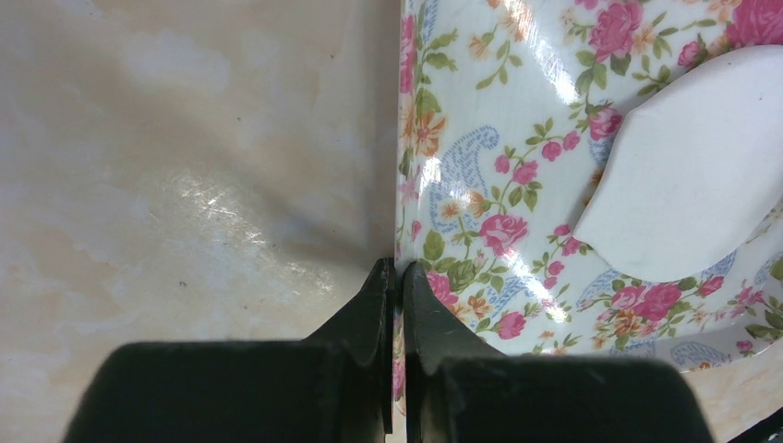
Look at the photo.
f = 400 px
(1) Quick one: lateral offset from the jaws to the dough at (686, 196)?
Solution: The sideways correction needed to align the end effector with the dough at (686, 196) is 0.116 m to the right.
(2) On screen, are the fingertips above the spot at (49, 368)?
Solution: Yes.
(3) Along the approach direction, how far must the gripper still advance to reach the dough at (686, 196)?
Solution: The approach-axis offset between the TCP and the dough at (686, 196) is 0.029 m.
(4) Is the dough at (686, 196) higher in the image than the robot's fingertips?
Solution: Yes.
